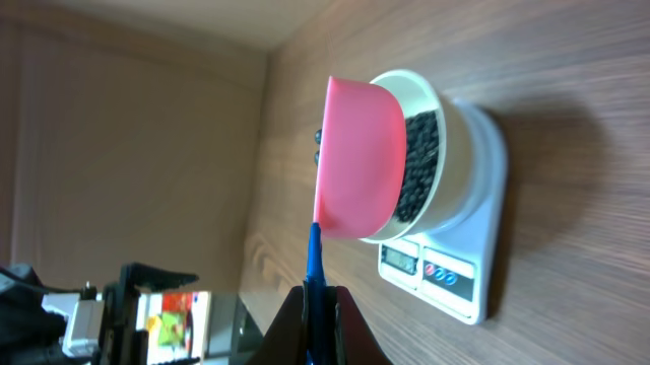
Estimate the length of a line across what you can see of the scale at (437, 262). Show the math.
Real size: about 18.7 cm
Edge pixels: (422, 299), (503, 143)
Size in pixels = sqrt((503 - 422)^2 + (299 - 143)^2) = 176 px
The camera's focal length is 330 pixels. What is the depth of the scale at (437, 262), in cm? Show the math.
Depth = focal length * real size / size in pixels = 330 * 18.7 / 176 = 35.1 cm
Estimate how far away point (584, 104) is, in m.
0.260
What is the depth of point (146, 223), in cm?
94.1
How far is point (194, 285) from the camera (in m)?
1.019
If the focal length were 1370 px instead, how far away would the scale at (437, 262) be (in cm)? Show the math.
Depth = focal length * real size / size in pixels = 1370 * 18.7 / 176 = 145.6 cm
